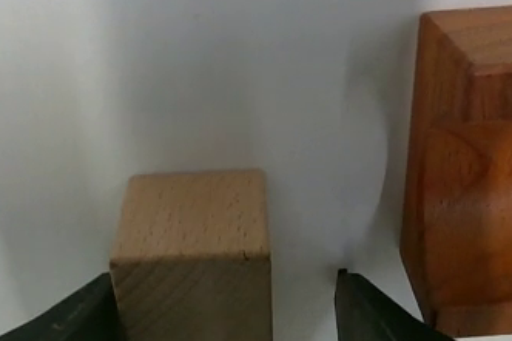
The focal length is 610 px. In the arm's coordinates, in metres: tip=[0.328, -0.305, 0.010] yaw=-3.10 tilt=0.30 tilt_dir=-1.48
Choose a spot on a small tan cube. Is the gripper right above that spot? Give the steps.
Small tan cube: pixel (192, 258)
Spot straight below the gripper: (229, 287)
Offset right in the picture ~ -0.005 m
Offset up in the picture ~ 0.029 m
Picture right, in the arm's axes = (cos(yaw), sin(yaw)) = (cos(-3.10), sin(-3.10)) = (-0.999, -0.042)
Picture up, in the arm's axes = (-sin(yaw), cos(yaw)) = (0.042, -0.999)
Move = offset right * picture right + offset up * picture up = -0.005 * (-0.999, -0.042) + 0.029 * (0.042, -0.999) = (0.006, -0.029) m
New position = tip + move = (0.328, -0.305) + (0.006, -0.029) = (0.334, -0.334) m
Distance to move = sqrt(0.006**2 + (-0.029)**2) = 0.030 m
Lined up (within 0.02 m)? 0.030 >= 0.02, so no
